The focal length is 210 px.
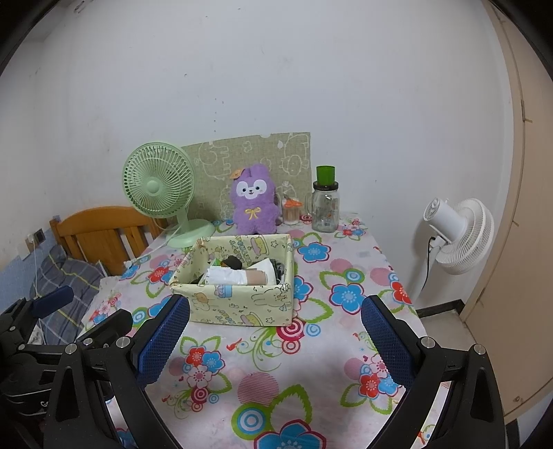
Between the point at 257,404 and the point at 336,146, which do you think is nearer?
the point at 257,404

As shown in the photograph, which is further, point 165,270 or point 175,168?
point 165,270

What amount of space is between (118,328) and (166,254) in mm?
521

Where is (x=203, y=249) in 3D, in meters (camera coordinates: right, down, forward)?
(-0.151, 0.027, 0.434)

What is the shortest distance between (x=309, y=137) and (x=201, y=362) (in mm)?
649

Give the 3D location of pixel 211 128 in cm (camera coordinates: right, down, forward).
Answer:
(-20.5, -35.0, 60.5)

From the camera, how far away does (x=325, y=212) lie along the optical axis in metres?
0.58

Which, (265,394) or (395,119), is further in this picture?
(395,119)

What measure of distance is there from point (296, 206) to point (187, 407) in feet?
1.79

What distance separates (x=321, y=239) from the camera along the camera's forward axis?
57.7 centimetres

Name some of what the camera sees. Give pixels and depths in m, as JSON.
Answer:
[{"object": "purple plush rabbit", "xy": [254, 200], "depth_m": 0.602}, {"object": "pale green cartoon-print box", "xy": [238, 304], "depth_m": 0.308}]

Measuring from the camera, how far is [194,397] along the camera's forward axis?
22.4 cm

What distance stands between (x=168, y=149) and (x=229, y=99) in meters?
0.27

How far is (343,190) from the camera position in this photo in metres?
0.69

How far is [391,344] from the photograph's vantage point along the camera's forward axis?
0.07 metres

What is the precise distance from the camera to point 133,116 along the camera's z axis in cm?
56.7

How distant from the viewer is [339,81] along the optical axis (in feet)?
1.68

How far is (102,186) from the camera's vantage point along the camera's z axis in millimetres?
696
